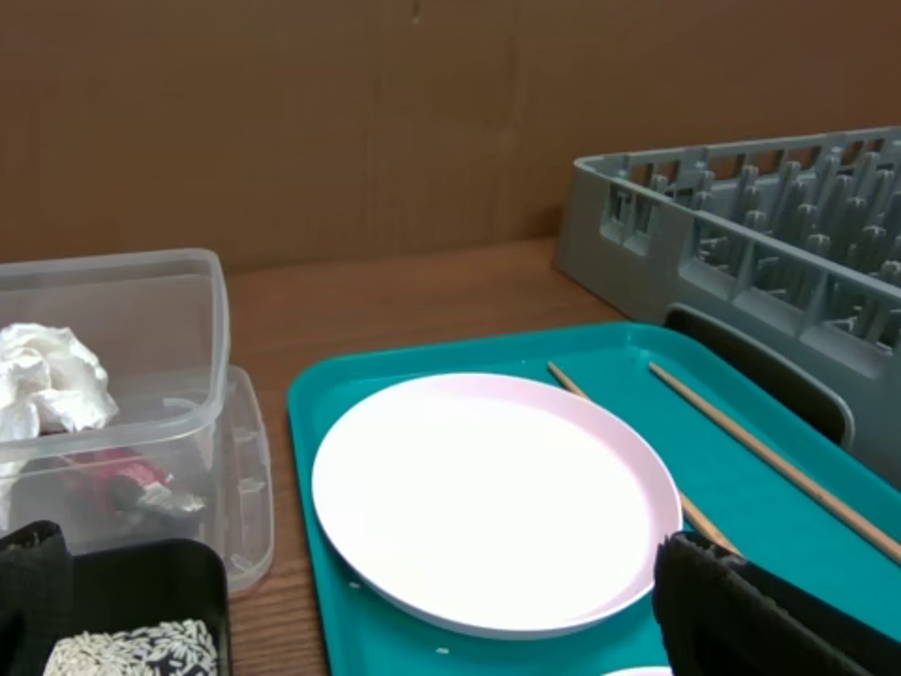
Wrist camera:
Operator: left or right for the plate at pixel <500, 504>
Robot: right
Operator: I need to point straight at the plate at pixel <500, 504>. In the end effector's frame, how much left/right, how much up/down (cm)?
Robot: 7.1 cm right, 15.0 cm down
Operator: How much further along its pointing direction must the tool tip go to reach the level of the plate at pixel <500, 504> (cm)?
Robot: around 18.3 cm
